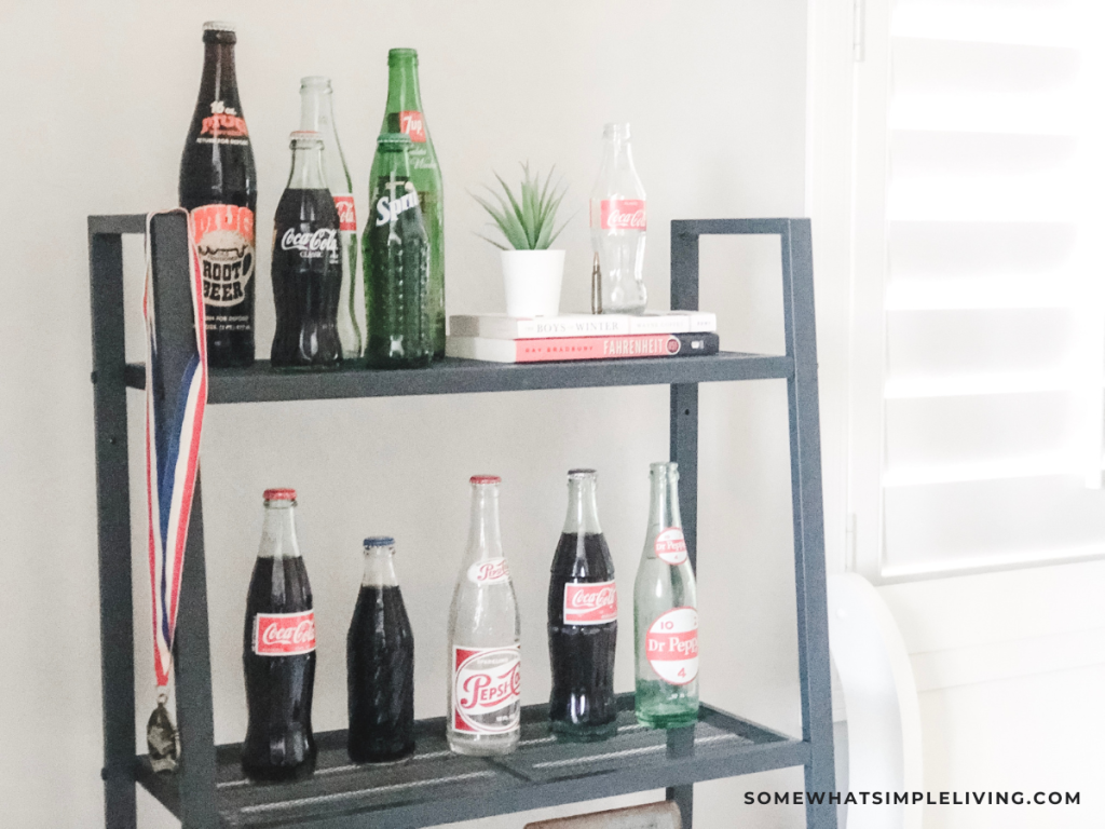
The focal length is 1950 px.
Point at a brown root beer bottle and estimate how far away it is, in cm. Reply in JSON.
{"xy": [223, 200], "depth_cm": 160.4}
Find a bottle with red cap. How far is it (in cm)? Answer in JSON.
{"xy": [280, 651], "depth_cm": 164.7}
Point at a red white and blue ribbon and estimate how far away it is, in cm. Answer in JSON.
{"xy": [173, 453], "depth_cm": 150.2}
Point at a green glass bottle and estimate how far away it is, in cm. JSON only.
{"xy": [420, 175], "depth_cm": 172.3}
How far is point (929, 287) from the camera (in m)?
2.164
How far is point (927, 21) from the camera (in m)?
2.123
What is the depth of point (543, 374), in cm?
164.5
